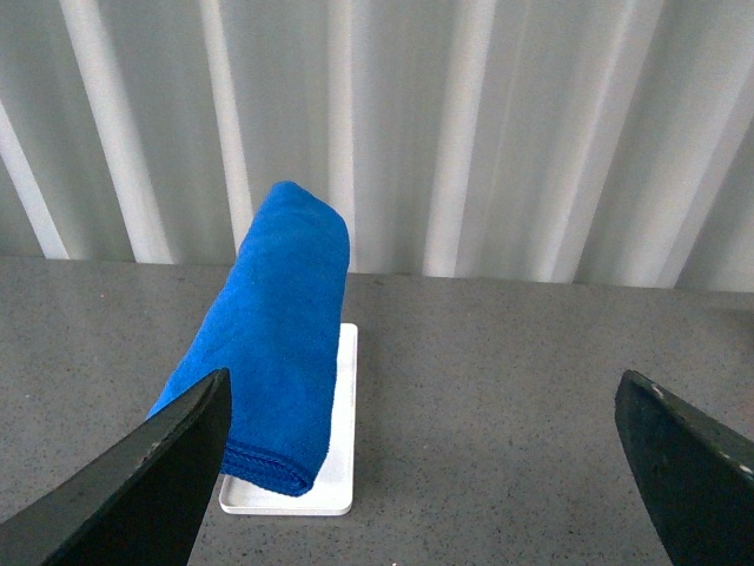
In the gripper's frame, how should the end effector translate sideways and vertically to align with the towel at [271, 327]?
Left: 0.07 metres, down: 0.10 metres

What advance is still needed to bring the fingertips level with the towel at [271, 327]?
0.17 metres

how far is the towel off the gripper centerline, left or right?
Left: 0.07 metres

